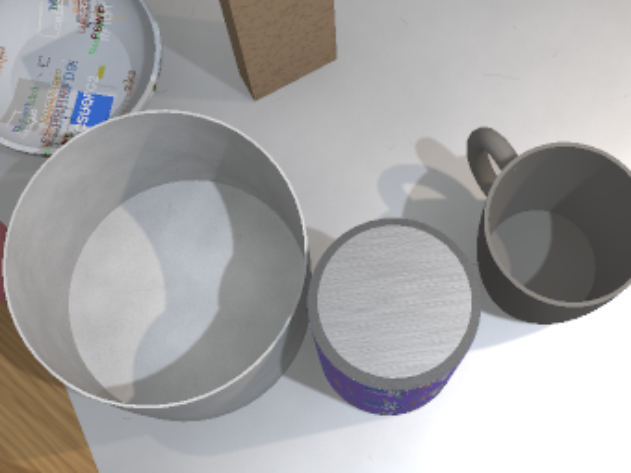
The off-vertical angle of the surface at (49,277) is 2 deg.
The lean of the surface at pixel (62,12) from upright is 54 deg.
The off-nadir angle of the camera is 14 deg.
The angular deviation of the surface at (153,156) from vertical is 2 deg.
